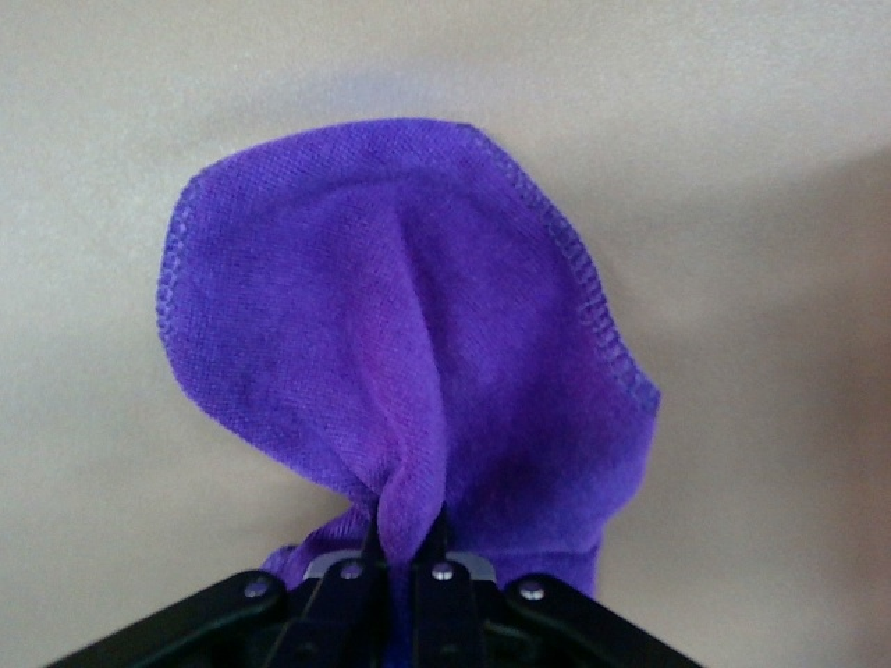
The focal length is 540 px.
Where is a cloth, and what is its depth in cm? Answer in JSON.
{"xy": [382, 306], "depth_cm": 13.1}
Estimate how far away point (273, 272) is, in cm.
13.2
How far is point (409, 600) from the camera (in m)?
0.120
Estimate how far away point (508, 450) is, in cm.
14.3
